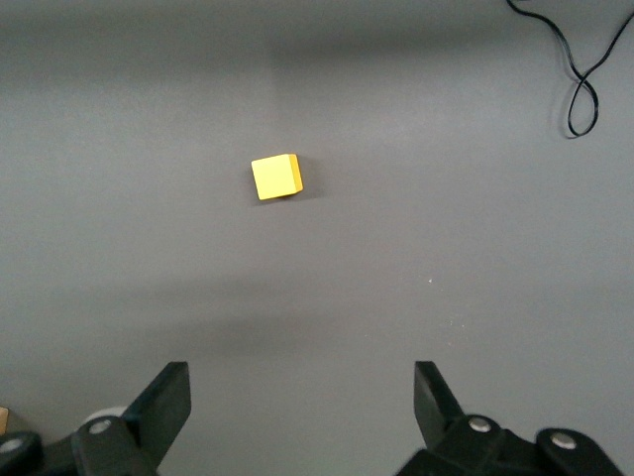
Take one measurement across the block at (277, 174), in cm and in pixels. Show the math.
True size ≈ 5.1 cm
Edges: (273, 155), (282, 196)
Size in the image = √((282 - 273)² + (196 - 155)²) = 42 px
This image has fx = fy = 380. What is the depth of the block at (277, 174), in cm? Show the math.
Distance from the camera = focal length × true size / size in the image = 380 × 5.1 / 42 = 46.1 cm
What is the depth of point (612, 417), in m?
0.583
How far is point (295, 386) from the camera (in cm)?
58.9
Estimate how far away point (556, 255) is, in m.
0.540
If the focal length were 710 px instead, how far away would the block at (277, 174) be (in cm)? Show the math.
Distance from the camera = focal length × true size / size in the image = 710 × 5.1 / 42 = 86.2 cm
